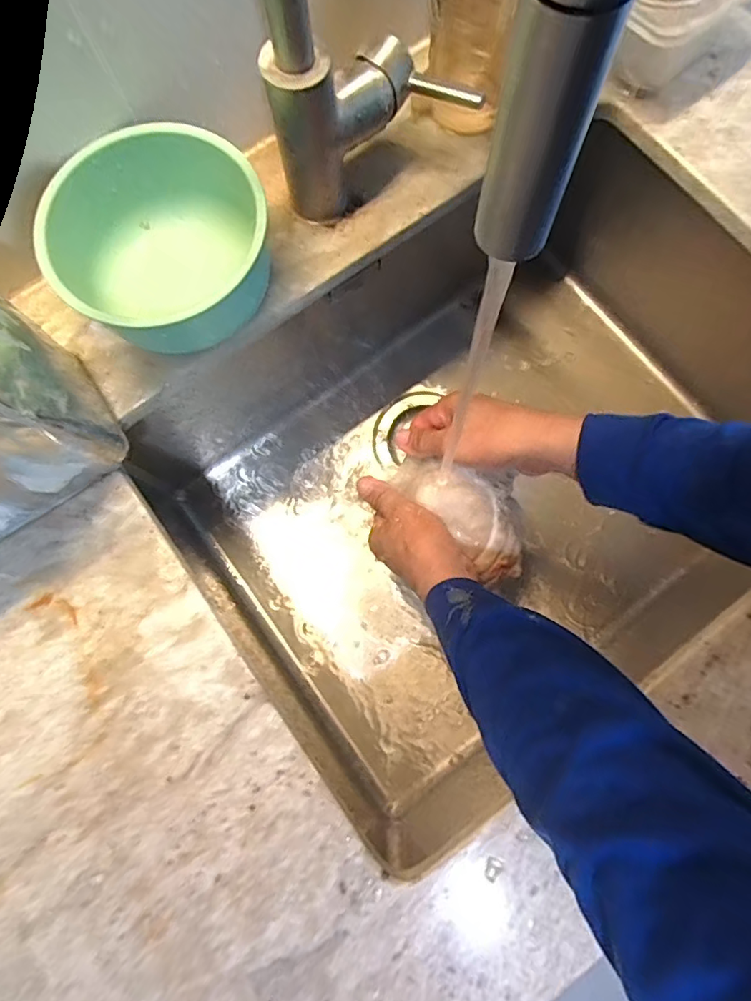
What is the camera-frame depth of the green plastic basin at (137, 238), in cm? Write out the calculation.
Edges: (32, 237), (267, 237)
Actual size across the view ≈ 17.0 cm
Size in pixels = 267 − 32 = 235 px
Focal length ≈ 540 px
Depth = focal length × actual size / size in pixels = 540 × 17.0 / 235 = 39.1 cm
